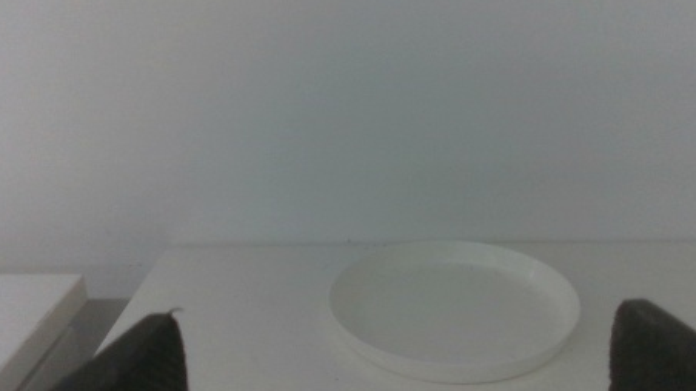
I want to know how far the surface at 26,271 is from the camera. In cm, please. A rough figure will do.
About 69 centimetres
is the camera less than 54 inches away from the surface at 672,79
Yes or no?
Yes
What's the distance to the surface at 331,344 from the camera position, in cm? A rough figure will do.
About 50 centimetres
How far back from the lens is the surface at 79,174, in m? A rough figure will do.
About 0.65 metres
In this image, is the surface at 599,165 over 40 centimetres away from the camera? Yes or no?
Yes
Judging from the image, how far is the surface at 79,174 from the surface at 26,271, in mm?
About 119 millimetres
